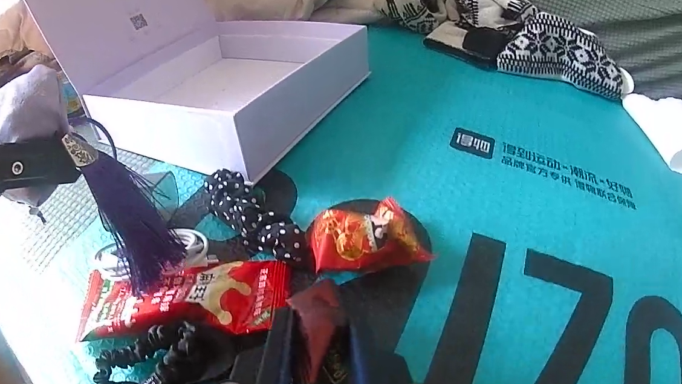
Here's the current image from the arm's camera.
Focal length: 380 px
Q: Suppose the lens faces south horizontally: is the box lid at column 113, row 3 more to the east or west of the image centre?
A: East.
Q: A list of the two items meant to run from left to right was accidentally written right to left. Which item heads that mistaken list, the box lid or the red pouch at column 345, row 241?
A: The red pouch.
